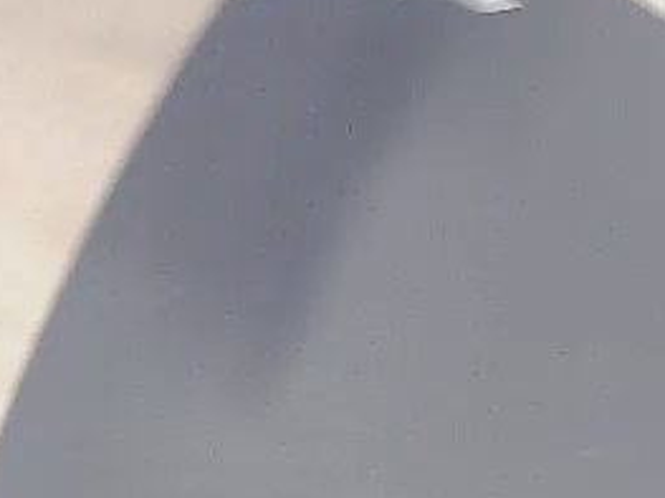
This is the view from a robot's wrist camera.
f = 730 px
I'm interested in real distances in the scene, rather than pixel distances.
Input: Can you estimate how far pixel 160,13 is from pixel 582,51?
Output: ~0.108 m
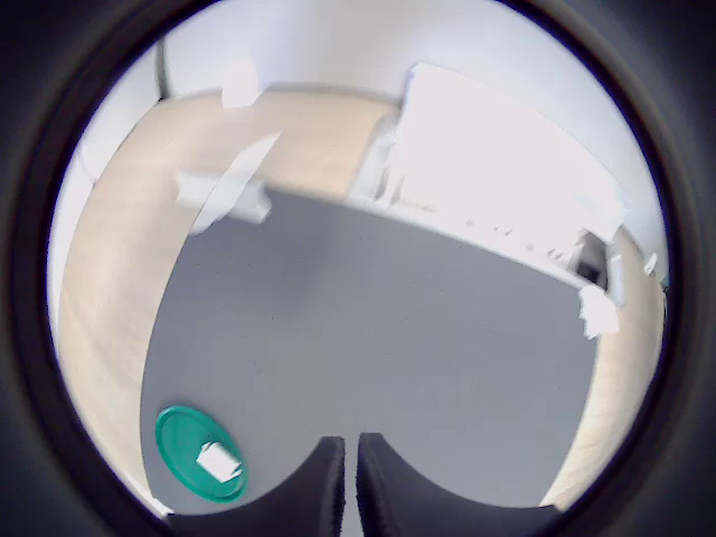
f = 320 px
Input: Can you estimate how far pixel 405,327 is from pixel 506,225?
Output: ~0.139 m
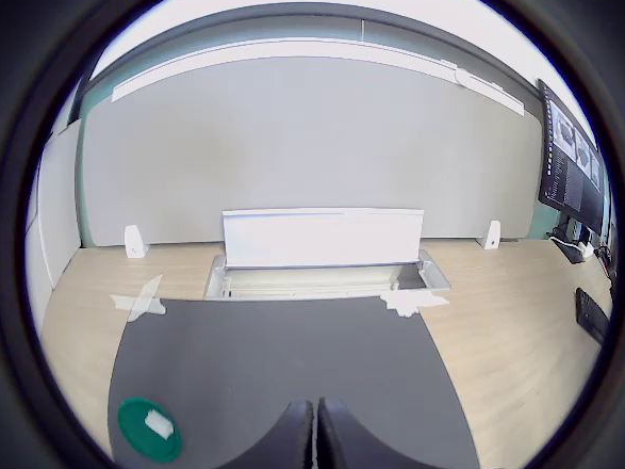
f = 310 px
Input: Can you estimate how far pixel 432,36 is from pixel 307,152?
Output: ~0.331 m
